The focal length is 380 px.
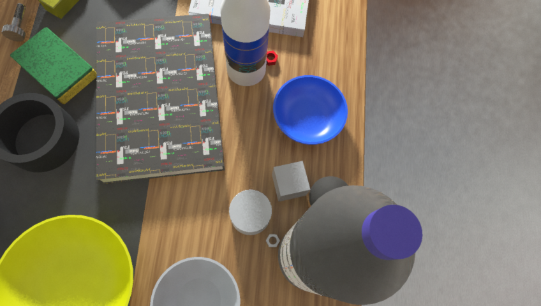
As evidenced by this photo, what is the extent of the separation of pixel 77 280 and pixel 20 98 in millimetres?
249

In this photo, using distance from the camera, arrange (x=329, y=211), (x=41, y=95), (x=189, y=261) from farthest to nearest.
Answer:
(x=41, y=95) → (x=189, y=261) → (x=329, y=211)

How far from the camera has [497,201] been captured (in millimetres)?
1288

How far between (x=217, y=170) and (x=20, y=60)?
12.67 inches

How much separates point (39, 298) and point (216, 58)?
0.402 metres

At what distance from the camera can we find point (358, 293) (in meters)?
0.263

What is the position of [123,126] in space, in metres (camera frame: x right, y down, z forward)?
(-0.202, -0.036, 0.524)

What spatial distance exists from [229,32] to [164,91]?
143 millimetres

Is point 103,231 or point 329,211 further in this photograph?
point 103,231

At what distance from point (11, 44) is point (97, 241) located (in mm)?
339

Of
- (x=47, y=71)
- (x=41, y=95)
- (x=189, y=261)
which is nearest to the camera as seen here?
(x=189, y=261)

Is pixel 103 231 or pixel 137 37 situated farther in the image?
pixel 137 37

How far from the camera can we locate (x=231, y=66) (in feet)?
1.769

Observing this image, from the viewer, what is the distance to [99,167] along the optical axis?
0.505m

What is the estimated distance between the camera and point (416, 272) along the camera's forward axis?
120.4 centimetres

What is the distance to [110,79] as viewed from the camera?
1.786 feet

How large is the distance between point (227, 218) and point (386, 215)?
332 mm

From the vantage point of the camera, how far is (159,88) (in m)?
0.544

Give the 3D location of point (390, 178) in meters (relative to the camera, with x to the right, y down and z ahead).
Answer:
(0.405, 0.085, 1.294)

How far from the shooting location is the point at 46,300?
0.472 meters

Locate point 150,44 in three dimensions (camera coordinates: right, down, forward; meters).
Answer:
(-0.177, -0.161, 0.565)

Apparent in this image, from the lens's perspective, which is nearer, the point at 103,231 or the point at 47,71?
the point at 103,231

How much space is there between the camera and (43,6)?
1.936ft
